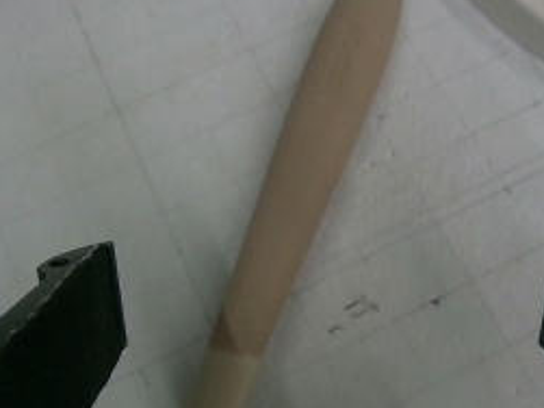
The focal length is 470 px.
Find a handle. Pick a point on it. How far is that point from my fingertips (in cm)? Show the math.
Where the fingertips would meet: pixel (318, 269), depth ≈ 11.2 cm
Handle: pixel (300, 189), depth ≈ 12.6 cm
Ahead = object depth - fingertip depth = 12.6 - 11.2 = 1.4 cm
Right of the fingertips ≈ -0.4 cm
Down from the fingertips ≈ -2.0 cm
Distance = √(ahead² + right² + down²) = √(1.4² + (-0.4)² + (-2.0)²) = 2.5 cm
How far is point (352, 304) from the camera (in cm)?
13.3
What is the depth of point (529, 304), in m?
0.130
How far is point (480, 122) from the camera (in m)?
0.144
